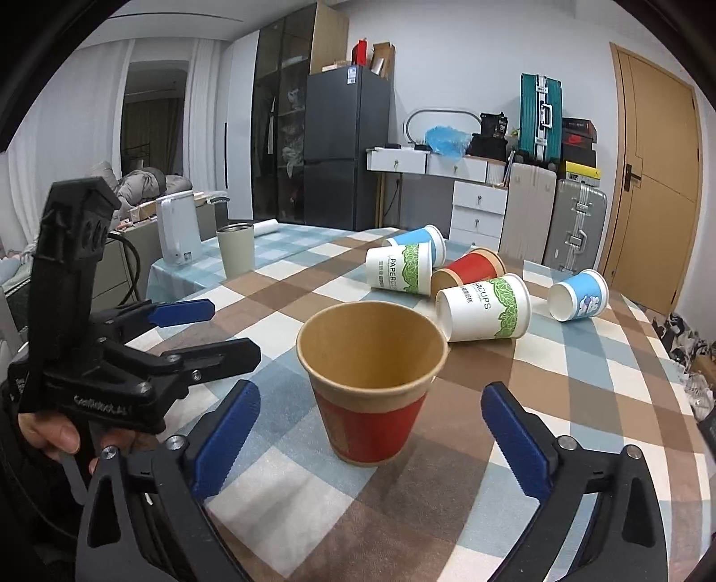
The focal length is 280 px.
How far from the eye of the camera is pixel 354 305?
0.535 ft

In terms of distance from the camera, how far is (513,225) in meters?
1.465

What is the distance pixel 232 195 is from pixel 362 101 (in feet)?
5.848

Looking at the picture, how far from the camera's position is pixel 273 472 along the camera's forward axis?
0.144 meters

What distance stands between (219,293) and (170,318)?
0.181m

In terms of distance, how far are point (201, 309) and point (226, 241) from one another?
369mm

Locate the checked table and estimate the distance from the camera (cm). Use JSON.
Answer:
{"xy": [560, 403], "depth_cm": 19.2}

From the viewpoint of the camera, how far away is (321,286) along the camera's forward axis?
0.382 meters

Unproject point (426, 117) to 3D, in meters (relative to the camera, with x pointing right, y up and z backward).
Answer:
(0.443, 1.494, -1.738)

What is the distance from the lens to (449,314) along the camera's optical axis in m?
0.250

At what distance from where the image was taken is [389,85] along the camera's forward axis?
5.744 feet

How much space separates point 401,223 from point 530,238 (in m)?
1.115

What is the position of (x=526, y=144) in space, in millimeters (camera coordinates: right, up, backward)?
(956, 1007, -1255)

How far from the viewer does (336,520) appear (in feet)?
0.393

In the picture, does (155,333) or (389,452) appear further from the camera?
(155,333)

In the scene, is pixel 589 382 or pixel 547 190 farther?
pixel 547 190

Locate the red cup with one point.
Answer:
[372, 385]

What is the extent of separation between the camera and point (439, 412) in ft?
0.638

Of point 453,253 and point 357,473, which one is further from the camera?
point 453,253
